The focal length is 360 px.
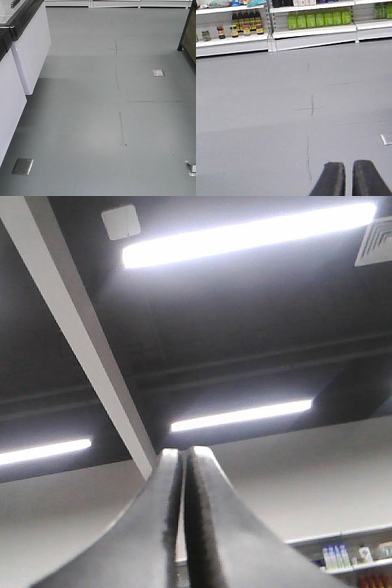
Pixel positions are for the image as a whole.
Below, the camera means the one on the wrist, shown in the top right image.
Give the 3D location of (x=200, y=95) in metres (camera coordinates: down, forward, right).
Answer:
(-0.020, 3.033, -0.732)

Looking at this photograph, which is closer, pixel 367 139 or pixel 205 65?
pixel 367 139

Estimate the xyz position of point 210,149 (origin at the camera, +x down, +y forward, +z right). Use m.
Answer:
(0.294, 2.187, -0.471)

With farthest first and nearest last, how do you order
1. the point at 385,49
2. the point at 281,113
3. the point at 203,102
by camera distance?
the point at 385,49
the point at 203,102
the point at 281,113

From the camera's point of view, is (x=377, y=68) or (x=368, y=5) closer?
(x=377, y=68)

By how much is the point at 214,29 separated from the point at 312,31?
1111mm

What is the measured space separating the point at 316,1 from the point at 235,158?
242.1 centimetres

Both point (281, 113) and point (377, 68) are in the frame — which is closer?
point (281, 113)

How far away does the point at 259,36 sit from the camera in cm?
402.6

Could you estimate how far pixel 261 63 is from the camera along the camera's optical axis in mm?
3670

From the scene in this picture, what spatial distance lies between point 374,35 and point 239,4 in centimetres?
146.7

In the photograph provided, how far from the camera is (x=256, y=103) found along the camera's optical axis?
272.7cm

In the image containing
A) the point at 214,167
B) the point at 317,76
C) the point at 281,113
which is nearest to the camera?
the point at 214,167

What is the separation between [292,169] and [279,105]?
835mm

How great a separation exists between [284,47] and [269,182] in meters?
2.405

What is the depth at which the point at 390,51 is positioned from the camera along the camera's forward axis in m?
3.515

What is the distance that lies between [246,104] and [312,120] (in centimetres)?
60.7

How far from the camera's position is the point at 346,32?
3905mm

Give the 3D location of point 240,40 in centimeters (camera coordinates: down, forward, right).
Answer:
(-61.4, 400.1, -56.6)

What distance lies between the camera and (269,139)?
2.191 metres

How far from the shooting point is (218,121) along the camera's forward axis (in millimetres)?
2526

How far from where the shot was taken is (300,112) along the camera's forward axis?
2491 mm

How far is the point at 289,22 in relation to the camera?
407.4 centimetres
